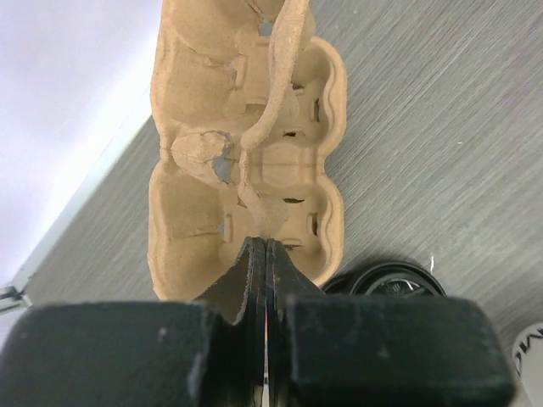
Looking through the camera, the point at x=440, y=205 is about 0.295 m away.
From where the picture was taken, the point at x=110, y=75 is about 0.358 m away.
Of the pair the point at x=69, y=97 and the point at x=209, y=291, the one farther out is the point at x=69, y=97.
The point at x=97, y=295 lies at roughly 0.431 m from the camera.
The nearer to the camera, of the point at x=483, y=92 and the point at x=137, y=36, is the point at x=483, y=92.
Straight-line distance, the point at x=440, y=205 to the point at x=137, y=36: 0.344 m.
